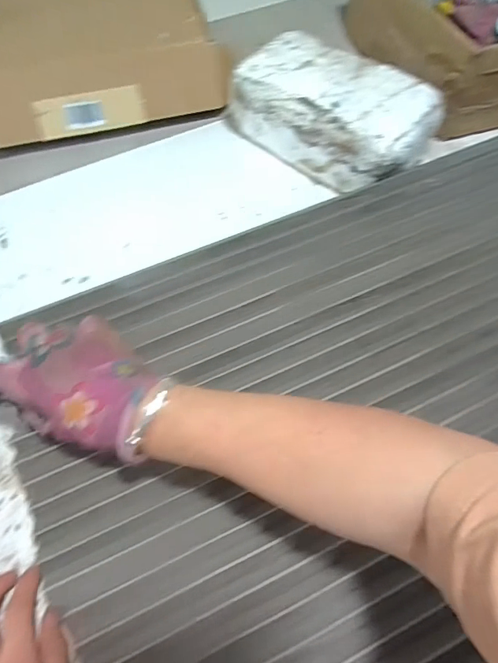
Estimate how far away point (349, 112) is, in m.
0.514
